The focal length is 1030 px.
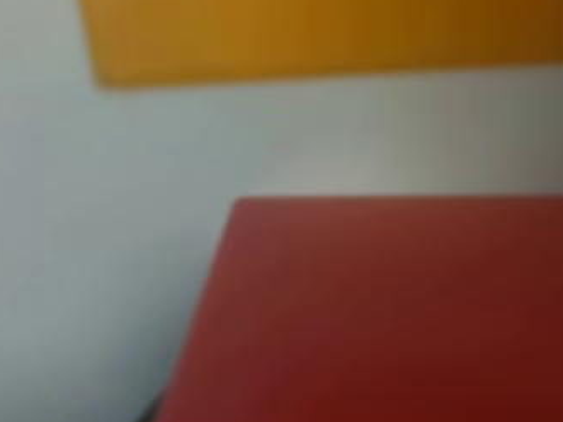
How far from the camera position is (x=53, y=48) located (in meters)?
0.122

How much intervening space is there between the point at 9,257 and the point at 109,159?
0.76 inches

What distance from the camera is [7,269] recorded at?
137mm

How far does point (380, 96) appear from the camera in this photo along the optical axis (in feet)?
0.401

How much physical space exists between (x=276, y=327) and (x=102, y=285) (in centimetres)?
3.4

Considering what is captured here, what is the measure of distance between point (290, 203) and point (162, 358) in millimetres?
28

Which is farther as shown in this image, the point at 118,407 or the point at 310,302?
the point at 118,407

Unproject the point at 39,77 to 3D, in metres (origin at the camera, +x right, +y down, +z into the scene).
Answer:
(-0.028, -0.016, 0.124)

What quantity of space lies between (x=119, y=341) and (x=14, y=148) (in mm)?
29

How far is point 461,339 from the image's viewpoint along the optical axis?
10.7 centimetres

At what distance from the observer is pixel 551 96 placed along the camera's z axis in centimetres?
12.1

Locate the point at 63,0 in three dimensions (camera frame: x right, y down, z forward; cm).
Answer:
(-2.5, -2.4, 11.9)

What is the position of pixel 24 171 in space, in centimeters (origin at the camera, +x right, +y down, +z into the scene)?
(-3.1, -0.5, 13.0)

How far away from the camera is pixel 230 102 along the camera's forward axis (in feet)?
0.407

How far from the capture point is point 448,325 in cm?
10.9

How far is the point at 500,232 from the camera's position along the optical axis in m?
0.122

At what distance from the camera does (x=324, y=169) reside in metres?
0.128

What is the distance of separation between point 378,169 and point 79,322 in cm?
4.4
